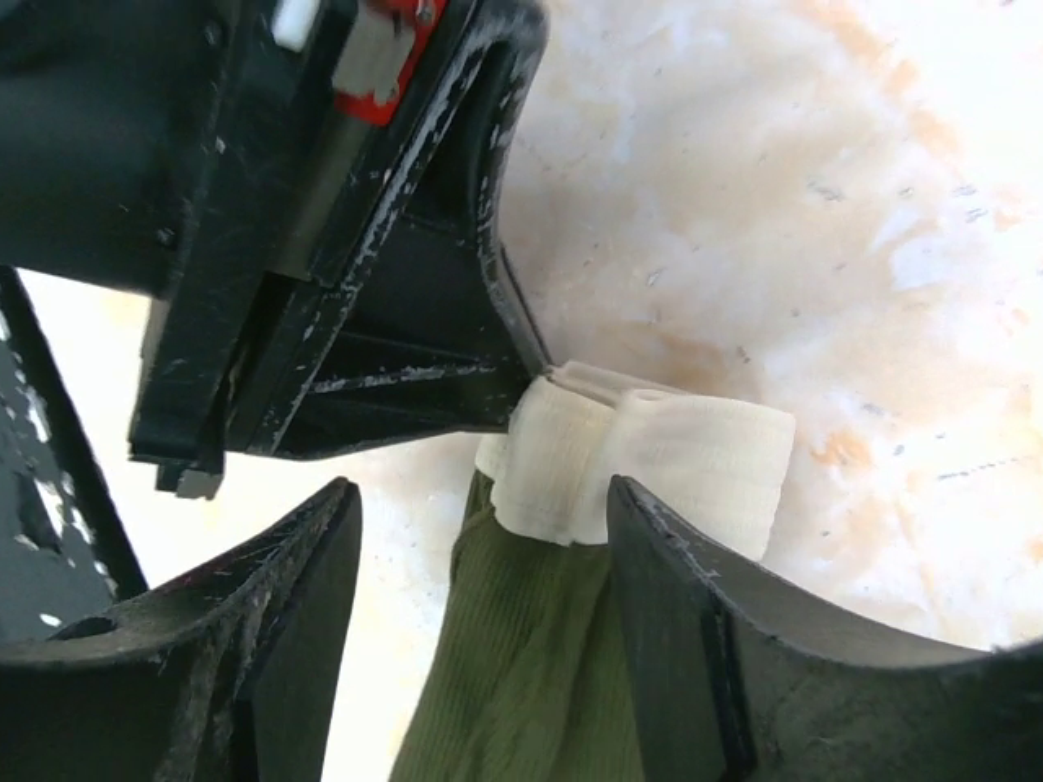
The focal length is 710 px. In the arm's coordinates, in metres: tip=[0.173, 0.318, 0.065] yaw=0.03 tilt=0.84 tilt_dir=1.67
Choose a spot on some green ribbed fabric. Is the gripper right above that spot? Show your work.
Green ribbed fabric: at (525, 707)
Going straight down, the gripper lands at: (493, 477)
Offset right in the picture ~ 0.008 m
Offset up in the picture ~ -0.065 m
Picture right, in the arm's axes = (cos(yaw), sin(yaw)) = (cos(0.03), sin(0.03)) = (1.000, 0.030)
Picture up, in the arm's axes = (-sin(yaw), cos(yaw)) = (-0.030, 1.000)
Move = offset right * picture right + offset up * picture up = 0.008 * (1.000, 0.030) + (-0.065) * (-0.030, 1.000) = (0.010, -0.065) m
New position = tip + move = (0.173, 0.318) + (0.010, -0.065) = (0.183, 0.253) m
Distance to move = sqrt(0.010**2 + (-0.065)**2) = 0.066 m
Lined up (within 0.02 m)? 0.066 >= 0.02, so no
